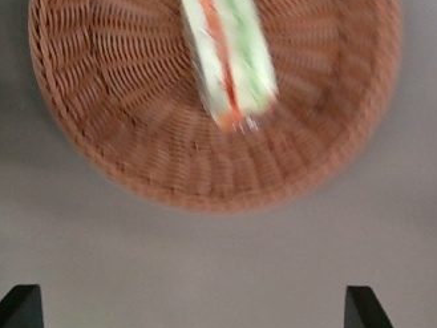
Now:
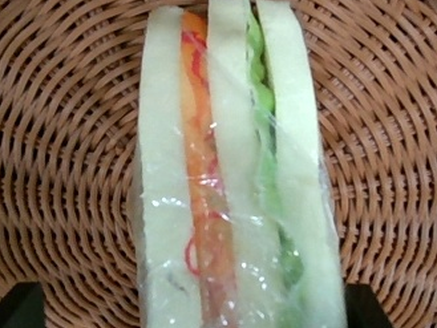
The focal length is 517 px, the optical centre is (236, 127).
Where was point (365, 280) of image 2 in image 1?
[291, 60]
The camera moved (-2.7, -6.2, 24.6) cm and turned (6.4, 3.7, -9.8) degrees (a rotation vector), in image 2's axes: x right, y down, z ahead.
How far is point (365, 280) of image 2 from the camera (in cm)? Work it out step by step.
In image 1: (291, 60)
Lens distortion: small
Without the rotation = (291, 60) rotated by (-6.4, -3.7, 9.8) degrees = (263, 125)
Parallax in y = 125 - 280 = -155 px
Pixels from centre = 125 - 127 = -2 px
Depth = (focal length * move down - pixels from centre * move ahead) / parallax = (517 * (-6.2) - (-2) * 24.6) / (-155) = (-3205.4 - (-49.2)) / (-155) = -3156.2 / (-155) = 20.4 cm
